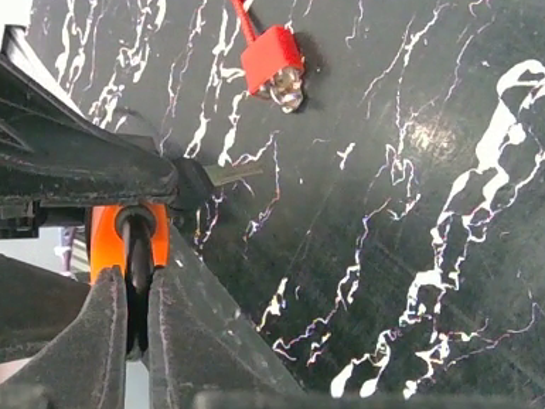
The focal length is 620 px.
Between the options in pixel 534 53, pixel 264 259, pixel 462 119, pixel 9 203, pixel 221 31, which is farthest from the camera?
pixel 221 31

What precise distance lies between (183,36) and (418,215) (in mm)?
239

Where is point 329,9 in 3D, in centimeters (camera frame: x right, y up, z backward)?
(3.1, 11.2, -36.4)

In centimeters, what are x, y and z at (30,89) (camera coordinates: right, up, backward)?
(-6.4, 3.1, -15.4)

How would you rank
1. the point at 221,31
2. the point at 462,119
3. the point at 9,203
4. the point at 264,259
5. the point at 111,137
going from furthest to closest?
the point at 221,31 → the point at 264,259 → the point at 462,119 → the point at 111,137 → the point at 9,203

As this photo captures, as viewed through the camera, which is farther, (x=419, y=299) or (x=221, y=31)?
(x=221, y=31)

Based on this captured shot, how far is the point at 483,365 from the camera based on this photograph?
0.30m

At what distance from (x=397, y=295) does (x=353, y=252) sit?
3.4 cm

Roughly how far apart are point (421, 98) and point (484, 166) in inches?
1.86

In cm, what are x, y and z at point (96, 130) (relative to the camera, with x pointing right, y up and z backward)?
(-4.6, 1.9, -15.6)

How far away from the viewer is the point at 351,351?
1.163 ft

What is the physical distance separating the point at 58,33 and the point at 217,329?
386 millimetres

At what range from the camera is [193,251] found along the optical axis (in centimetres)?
46.3

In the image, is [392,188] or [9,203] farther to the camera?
[392,188]

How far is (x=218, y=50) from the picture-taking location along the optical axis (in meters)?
0.44

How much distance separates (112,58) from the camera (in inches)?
21.57

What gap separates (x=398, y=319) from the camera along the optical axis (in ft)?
1.09

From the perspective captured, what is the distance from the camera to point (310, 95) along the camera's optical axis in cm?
37.5

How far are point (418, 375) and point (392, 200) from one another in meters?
0.09

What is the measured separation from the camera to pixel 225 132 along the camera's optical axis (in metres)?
0.43

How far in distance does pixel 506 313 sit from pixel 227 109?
0.725 ft

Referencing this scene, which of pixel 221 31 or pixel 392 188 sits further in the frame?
pixel 221 31

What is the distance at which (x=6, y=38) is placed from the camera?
74.2 centimetres
